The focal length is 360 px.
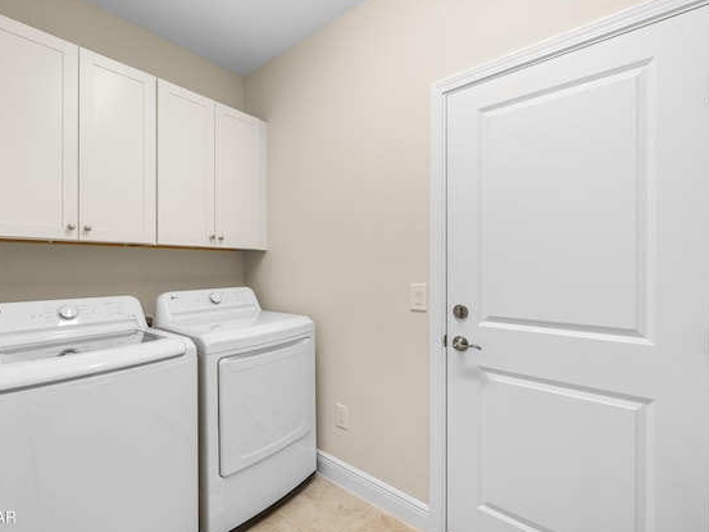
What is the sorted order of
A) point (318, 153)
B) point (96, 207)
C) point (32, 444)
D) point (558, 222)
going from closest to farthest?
point (32, 444), point (558, 222), point (96, 207), point (318, 153)

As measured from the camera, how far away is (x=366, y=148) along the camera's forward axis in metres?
1.86

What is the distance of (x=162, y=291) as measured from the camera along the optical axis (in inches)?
83.4

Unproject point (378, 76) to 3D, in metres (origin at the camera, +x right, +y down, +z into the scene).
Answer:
(0.11, -0.94, 1.81)

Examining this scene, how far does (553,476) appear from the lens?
135 cm

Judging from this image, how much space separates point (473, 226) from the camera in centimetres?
151

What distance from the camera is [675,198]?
1.15 meters

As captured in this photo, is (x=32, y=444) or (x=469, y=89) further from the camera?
(x=469, y=89)

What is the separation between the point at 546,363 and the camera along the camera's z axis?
136cm

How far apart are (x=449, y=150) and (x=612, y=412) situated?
3.67 feet

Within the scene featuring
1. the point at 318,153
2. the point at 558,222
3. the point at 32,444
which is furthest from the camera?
the point at 318,153

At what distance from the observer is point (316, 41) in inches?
82.7

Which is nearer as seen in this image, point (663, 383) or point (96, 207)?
point (663, 383)

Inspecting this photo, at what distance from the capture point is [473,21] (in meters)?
1.52

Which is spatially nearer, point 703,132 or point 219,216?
point 703,132

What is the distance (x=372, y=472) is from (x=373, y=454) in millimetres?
94

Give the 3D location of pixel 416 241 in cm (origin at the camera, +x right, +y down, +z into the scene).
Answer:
(28, -11, 168)

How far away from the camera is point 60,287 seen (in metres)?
1.73

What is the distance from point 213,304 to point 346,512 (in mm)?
1291

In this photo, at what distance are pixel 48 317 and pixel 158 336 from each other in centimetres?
47

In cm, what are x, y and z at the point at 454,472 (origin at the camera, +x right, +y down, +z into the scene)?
(42, 88, 157)

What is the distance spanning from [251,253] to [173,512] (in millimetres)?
1552

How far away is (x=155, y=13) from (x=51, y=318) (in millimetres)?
1645
